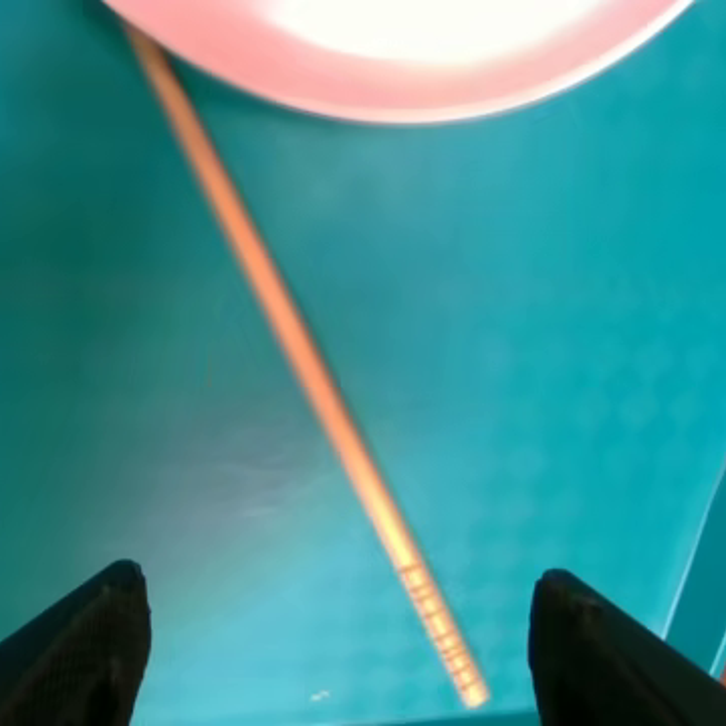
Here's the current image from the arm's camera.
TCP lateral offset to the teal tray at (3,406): Left: 90 millimetres
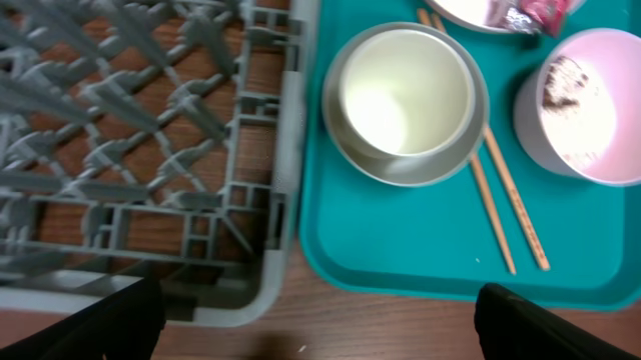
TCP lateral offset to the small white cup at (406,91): Right: 51 millimetres
